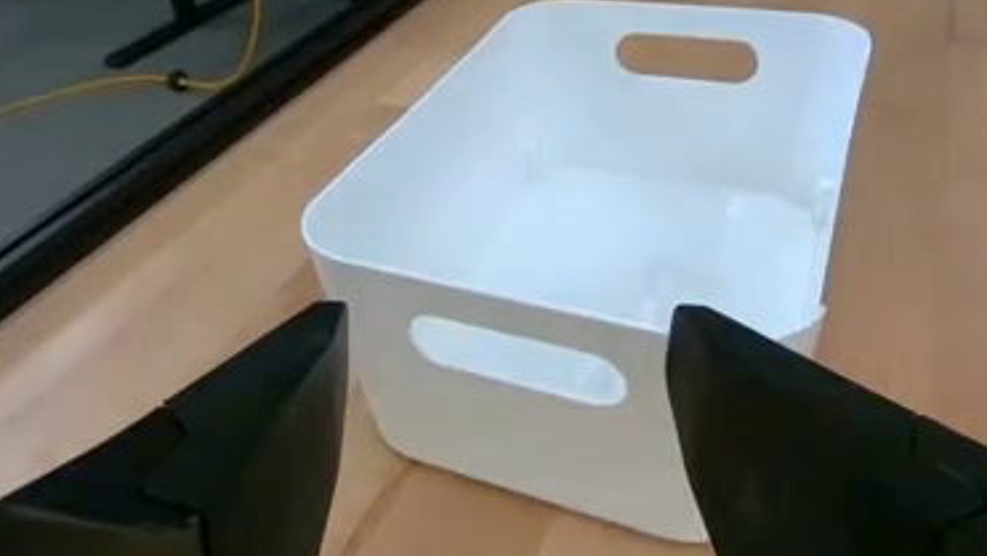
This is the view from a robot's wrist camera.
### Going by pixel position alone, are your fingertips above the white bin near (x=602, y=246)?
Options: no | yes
no

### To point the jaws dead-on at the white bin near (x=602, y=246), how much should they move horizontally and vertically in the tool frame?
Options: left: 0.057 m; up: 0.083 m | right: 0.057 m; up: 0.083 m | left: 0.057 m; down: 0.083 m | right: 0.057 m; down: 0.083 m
right: 0.057 m; down: 0.083 m

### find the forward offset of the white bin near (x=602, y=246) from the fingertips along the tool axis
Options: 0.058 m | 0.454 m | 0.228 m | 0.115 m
0.228 m

